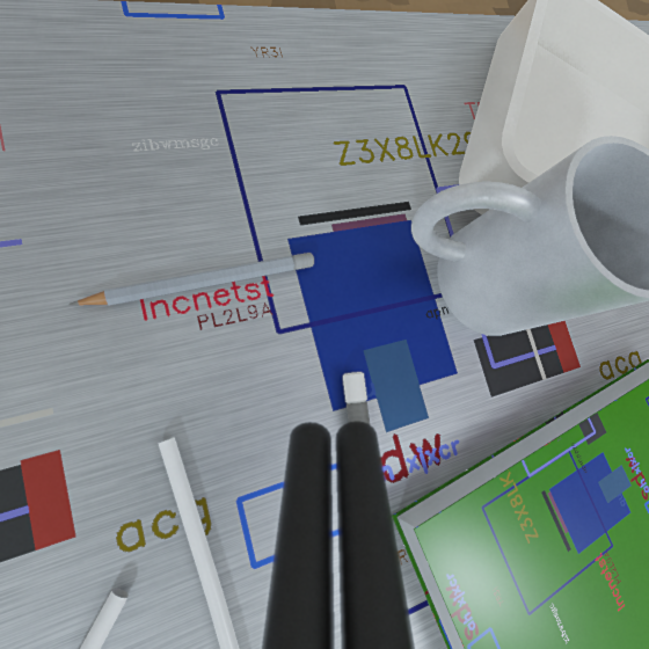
- Estimate depth: the mug at (546, 241). I need it in cm. Round it. Leave out the unit.
= 15
- Compared with the book at (545, 533), is the tray at (562, 90) farther from the camera?
= yes
- the camera and the pencil at (197, 281) more than 9 cm apart?
= yes
- the depth at the spot at (364, 259), in cm? Round it. Leave out the unit.
= 21
- Which is closer: the spot at (253, 147), the spot at (37, 576)?
= spot at (37, 576)
- depth of the spot at (9, 101)
I need it in cm. Round it. Leave out the unit.
= 18
